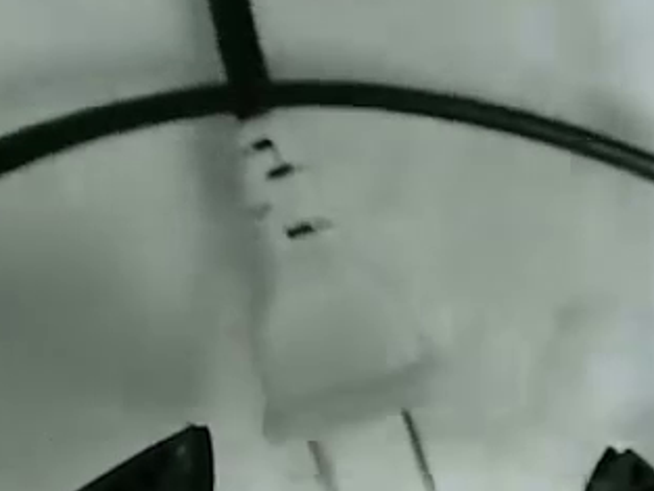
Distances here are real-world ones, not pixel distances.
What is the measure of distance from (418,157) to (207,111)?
0.095 feet

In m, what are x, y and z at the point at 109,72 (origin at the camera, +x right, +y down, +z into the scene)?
(-0.028, -0.022, 0.123)

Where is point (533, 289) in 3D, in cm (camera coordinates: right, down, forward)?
(2.9, 0.6, 13.3)

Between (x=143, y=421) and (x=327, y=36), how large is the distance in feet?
0.188

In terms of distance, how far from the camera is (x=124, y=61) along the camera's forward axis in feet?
0.404

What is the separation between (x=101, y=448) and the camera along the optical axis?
5.04 inches

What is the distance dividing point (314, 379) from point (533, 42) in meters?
0.053

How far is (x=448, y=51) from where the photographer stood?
128 mm

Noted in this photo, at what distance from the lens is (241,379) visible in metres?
0.129

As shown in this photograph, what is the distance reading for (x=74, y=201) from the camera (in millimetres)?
124

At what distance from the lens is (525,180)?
131 millimetres

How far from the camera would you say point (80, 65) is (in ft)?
0.402

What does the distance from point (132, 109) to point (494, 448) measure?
2.69 inches

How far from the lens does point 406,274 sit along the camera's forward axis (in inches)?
5.13

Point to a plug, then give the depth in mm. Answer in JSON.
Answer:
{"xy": [329, 331], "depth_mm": 130}
